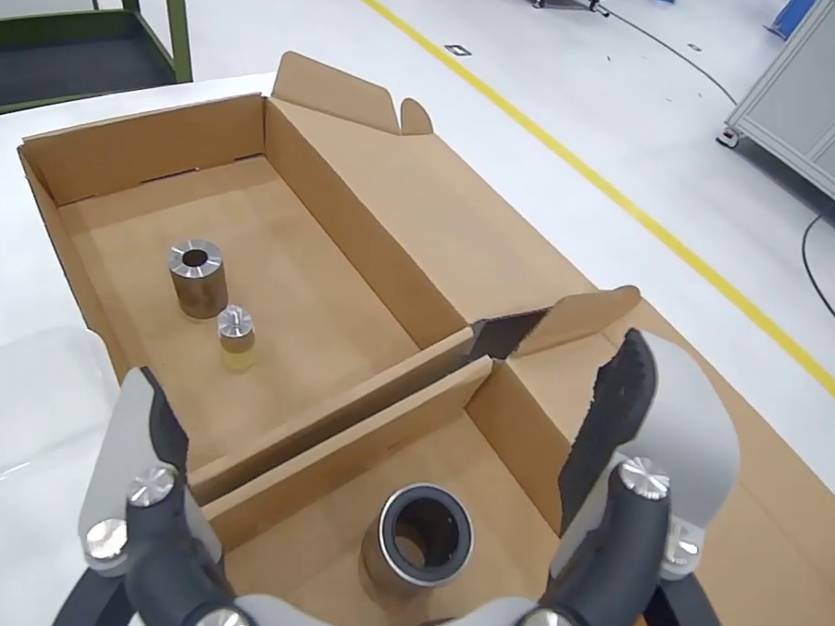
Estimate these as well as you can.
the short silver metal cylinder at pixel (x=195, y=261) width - 37 mm
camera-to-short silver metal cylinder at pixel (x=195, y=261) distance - 334 mm
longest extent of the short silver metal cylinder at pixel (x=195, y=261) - 61 mm
